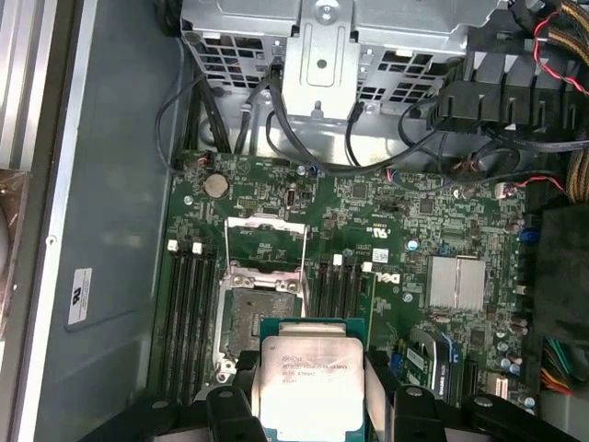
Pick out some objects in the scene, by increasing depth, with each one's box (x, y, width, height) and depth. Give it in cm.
1. black cable: [483, 127, 106, 26]; 24.0 cm
2. perforated metal drive cage: [182, 0, 324, 115]; 24.4 cm
3. green motherboard: [148, 153, 389, 252]; 29.7 cm
4. black memory slot: [346, 265, 16, 53]; 30.2 cm
5. black cable: [154, 73, 51, 102]; 30.3 cm
6. black memory slot: [312, 263, 16, 54]; 30.4 cm
7. black memory slot: [161, 255, 22, 142]; 30.4 cm
8. black memory slot: [167, 256, 24, 141]; 30.7 cm
9. black memory slot: [189, 255, 26, 144]; 30.8 cm
10. black cable: [344, 101, 20, 66]; 32.0 cm
11. black cable: [195, 65, 36, 88]; 33.0 cm
12. black cable: [235, 79, 33, 76]; 33.4 cm

